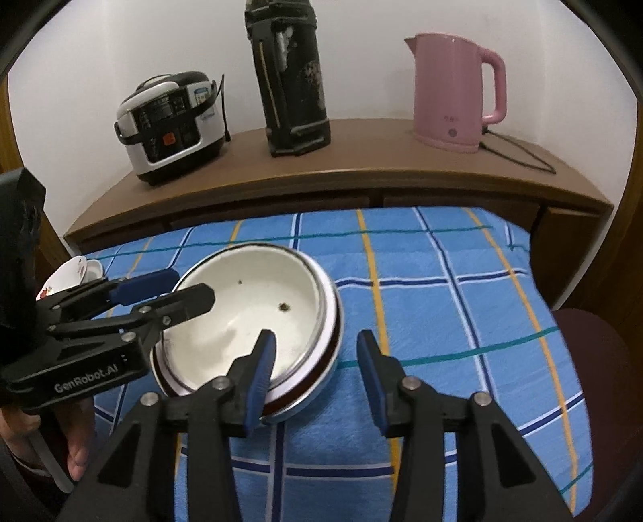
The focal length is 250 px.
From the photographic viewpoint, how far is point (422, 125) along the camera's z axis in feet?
1.20

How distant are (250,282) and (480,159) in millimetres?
434

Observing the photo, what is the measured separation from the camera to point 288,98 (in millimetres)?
300

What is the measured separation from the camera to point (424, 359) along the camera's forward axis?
6.57 inches

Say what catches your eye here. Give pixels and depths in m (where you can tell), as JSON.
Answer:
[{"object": "small bowl", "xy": [95, 268]}, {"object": "bowls", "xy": [249, 317], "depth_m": 0.172}]

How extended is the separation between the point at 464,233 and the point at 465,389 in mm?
191

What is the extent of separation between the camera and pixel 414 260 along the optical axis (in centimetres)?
23.8

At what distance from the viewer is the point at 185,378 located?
0.386 ft

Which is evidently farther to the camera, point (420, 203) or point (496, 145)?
point (496, 145)

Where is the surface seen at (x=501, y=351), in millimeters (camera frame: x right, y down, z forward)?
(159, 65, 156)

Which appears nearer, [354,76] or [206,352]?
[206,352]

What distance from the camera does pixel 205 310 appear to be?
0.463ft

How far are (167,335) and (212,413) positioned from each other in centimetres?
9.6

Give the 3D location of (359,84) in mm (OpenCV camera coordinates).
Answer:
(123, -514, 509)

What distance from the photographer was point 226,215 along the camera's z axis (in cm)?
35.4

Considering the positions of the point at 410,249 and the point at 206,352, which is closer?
the point at 206,352

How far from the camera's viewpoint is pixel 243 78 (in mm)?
495

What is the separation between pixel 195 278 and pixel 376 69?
2.240ft
